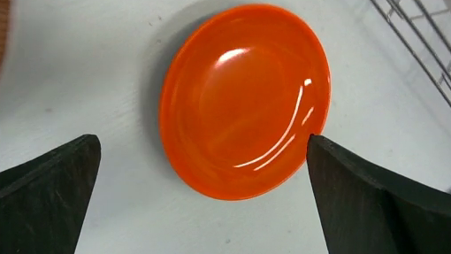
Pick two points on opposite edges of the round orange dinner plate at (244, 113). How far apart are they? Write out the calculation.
Actual size ≈ 14.9 cm
Opposite edges: (193, 189), (294, 14)
Size in the image = sqrt((294 - 193)^2 + (189 - 14)^2) = 202 px
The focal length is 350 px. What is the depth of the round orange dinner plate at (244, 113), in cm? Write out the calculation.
Depth = focal length * actual size / size in the image = 350 * 14.9 / 202 = 25.8 cm
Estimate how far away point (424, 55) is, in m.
0.367
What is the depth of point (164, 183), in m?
0.268
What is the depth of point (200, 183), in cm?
25.8
